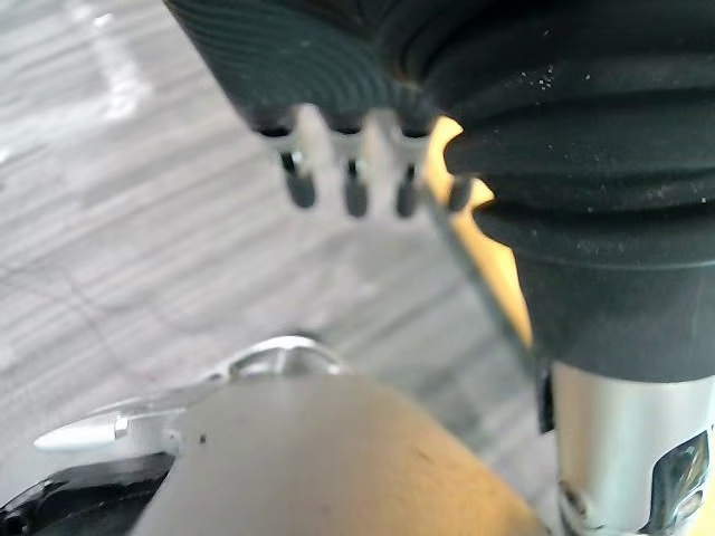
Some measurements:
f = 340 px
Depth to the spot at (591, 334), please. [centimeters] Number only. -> 6.7
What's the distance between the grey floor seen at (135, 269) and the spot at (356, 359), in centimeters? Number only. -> 39.3
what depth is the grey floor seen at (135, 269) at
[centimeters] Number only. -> 54.9
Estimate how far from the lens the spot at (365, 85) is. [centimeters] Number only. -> 8.7
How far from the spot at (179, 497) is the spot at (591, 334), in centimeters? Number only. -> 12.2
